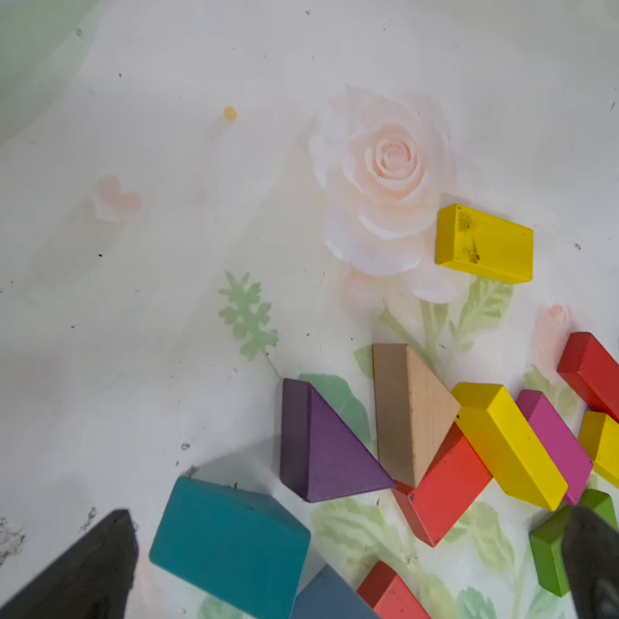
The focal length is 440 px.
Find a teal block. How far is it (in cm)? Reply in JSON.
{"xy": [232, 543], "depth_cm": 15.4}
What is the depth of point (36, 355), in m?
0.151
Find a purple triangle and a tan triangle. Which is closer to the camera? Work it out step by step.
Purple triangle: at (331, 468), depth ≈ 16.8 cm
Tan triangle: at (418, 408), depth ≈ 19.1 cm
Compare the depths: 16.8 < 19.1
Answer: purple triangle
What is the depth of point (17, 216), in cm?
15.3
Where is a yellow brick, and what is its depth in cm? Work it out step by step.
Location: (483, 243)
Edge pixels: (478, 275), (493, 216)
Span in pixels = √((493 − 478)² + (275 − 216)²) = 61 px
True span ≈ 3.3 cm
Distance from the camera = focal length × true span / span in pixels = 440 × 3.3 / 61 = 23.8 cm
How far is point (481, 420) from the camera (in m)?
0.200
